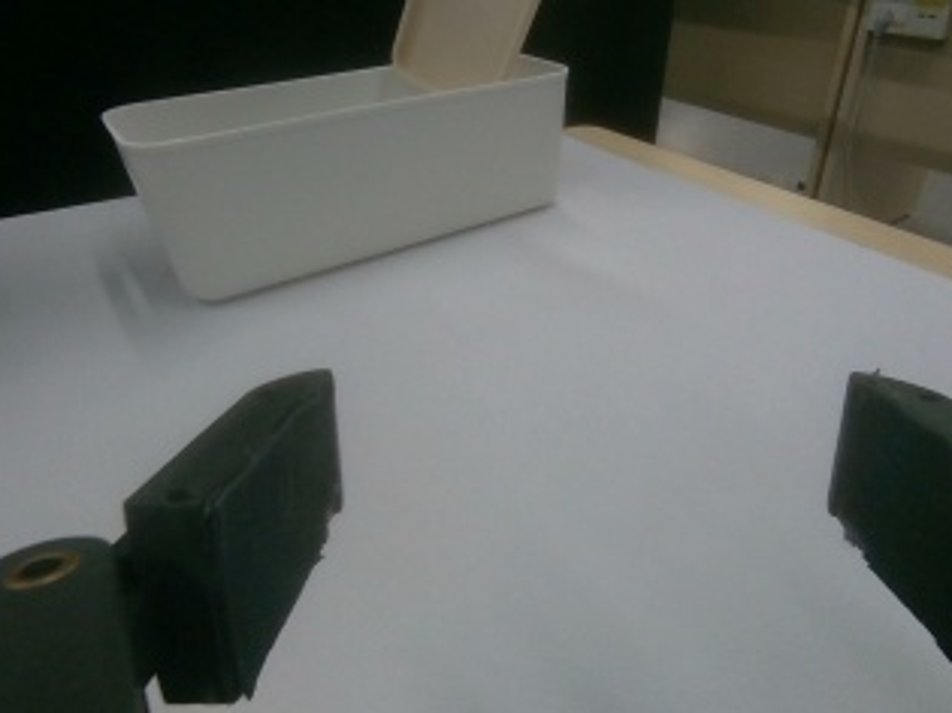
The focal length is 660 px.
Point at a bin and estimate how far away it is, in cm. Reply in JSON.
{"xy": [340, 173], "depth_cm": 37.1}
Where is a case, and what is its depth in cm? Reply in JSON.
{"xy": [469, 37], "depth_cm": 41.7}
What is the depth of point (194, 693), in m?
0.067
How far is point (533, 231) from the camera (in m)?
0.447
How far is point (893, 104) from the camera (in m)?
1.449
